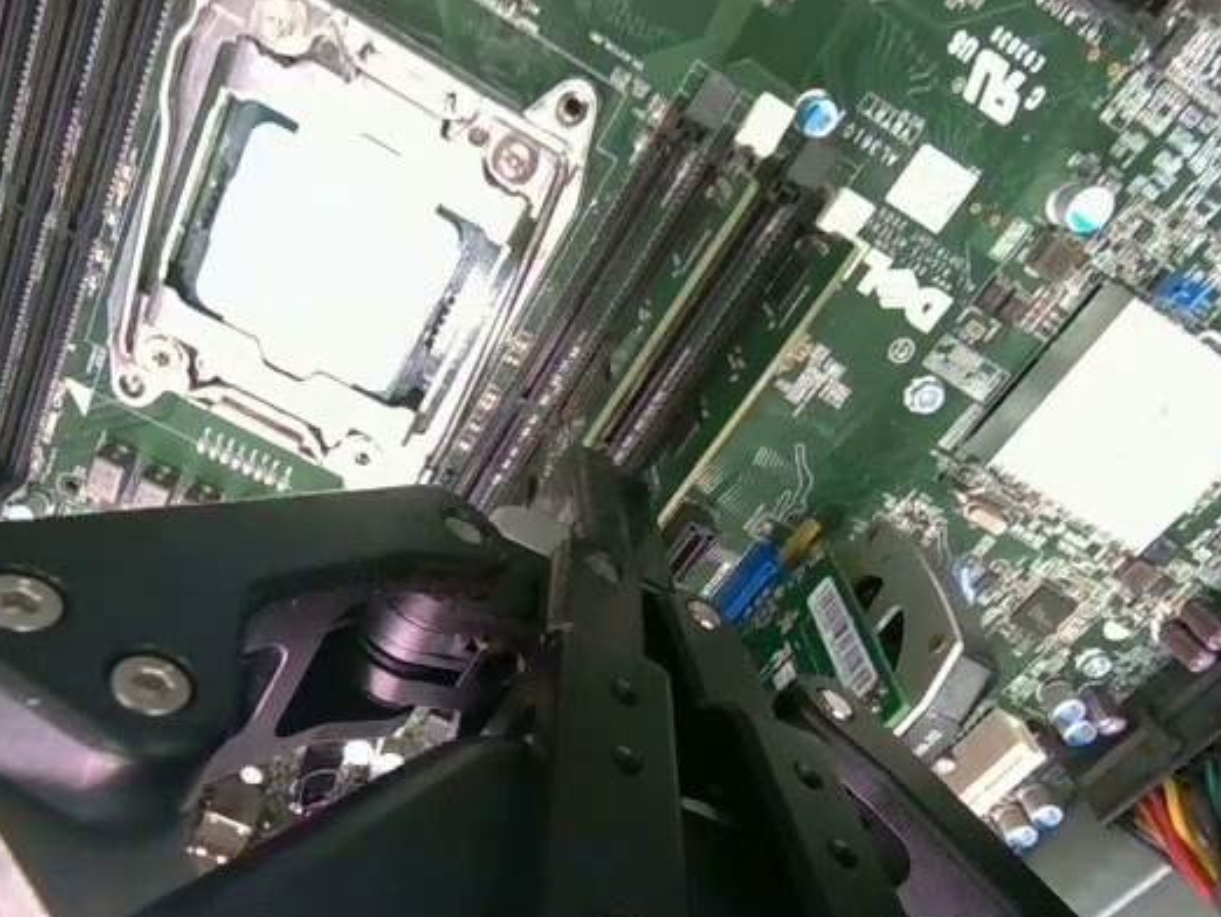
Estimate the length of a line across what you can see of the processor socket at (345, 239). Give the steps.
True size ≈ 8.4 cm
Endpoints: (285, 447), (402, 45)
Size in the image = √((402 − 285)² + (447 − 45)²) = 419 px
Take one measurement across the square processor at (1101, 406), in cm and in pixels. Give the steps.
True size ≈ 4.6 cm
Endpoints: (1034, 362), (1215, 482)
Size in the image = √((1215 − 1034)² + (482 − 362)²) = 217 px
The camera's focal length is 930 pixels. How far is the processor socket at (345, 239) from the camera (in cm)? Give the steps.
Distance = focal length × true size / size in the image = 930 × 8.4 / 419 = 18.6 cm
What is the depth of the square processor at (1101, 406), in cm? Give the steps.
Distance = focal length × true size / size in the image = 930 × 4.6 / 217 = 19.7 cm
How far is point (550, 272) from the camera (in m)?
0.184
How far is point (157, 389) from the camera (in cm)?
20.1
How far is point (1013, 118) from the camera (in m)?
0.168
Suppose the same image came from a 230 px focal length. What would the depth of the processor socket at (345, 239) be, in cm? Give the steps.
Distance = focal length × true size / size in the image = 230 × 8.4 / 419 = 4.6 cm
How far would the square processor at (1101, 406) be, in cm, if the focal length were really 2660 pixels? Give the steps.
Distance = focal length × true size / size in the image = 2660 × 4.6 / 217 = 56.4 cm
